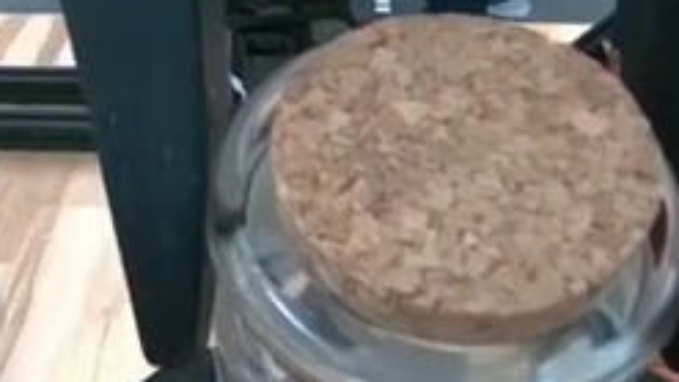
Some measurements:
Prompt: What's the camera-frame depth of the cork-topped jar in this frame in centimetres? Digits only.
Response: 6.4

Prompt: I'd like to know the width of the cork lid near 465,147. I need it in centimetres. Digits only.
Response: 2.8

